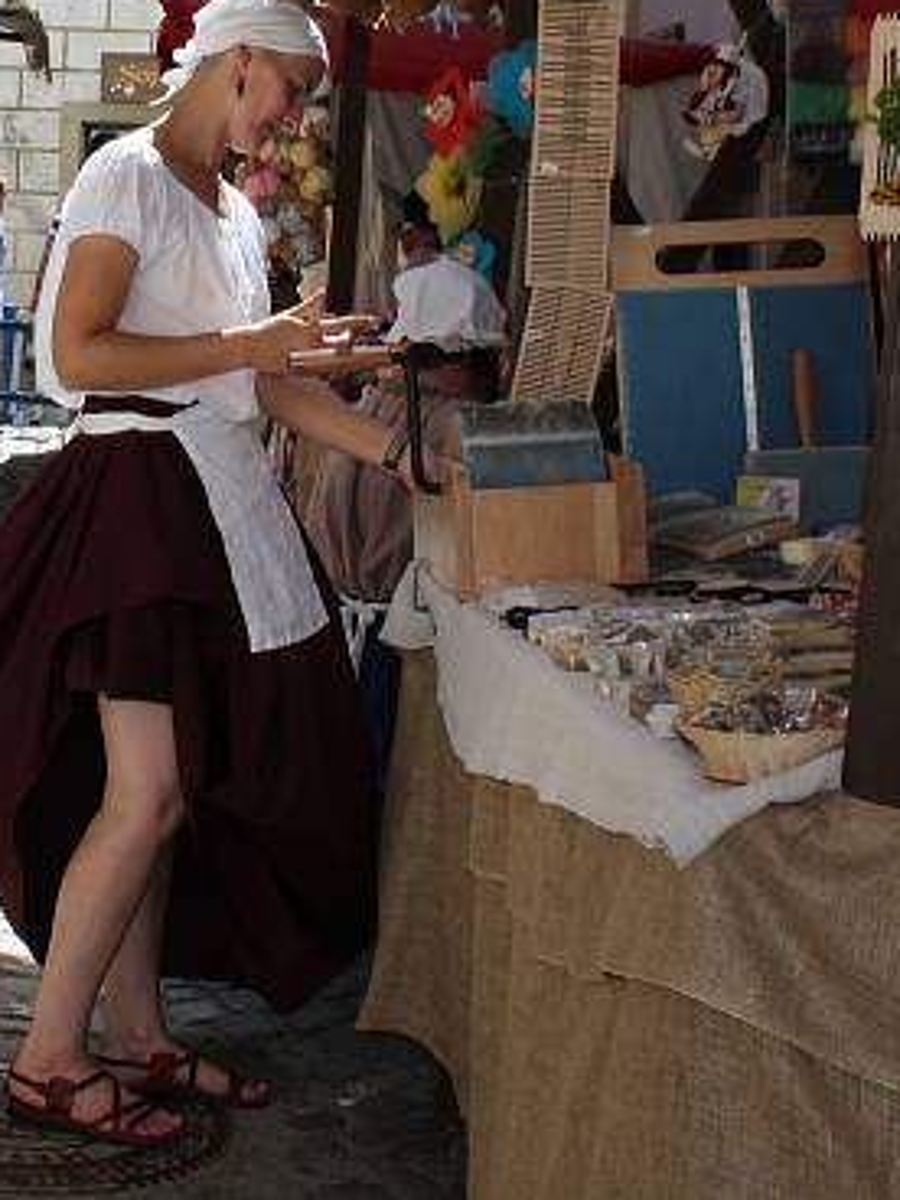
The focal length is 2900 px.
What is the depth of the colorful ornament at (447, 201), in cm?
682.0
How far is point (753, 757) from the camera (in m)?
3.25
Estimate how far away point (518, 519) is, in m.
4.41
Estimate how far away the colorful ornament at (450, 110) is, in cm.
688.3
